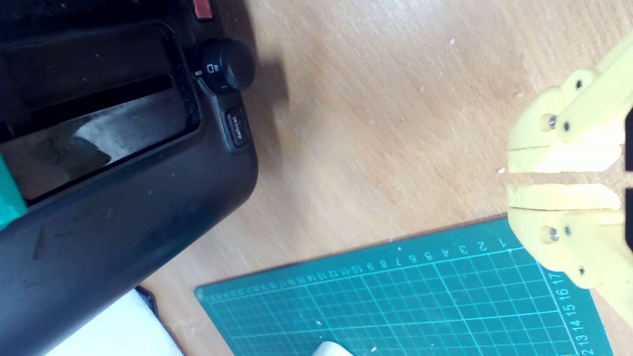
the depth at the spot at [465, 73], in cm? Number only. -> 24.0
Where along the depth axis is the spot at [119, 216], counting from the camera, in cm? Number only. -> 20.4
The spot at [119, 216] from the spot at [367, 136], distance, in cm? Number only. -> 18.4
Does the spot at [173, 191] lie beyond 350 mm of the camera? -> nope
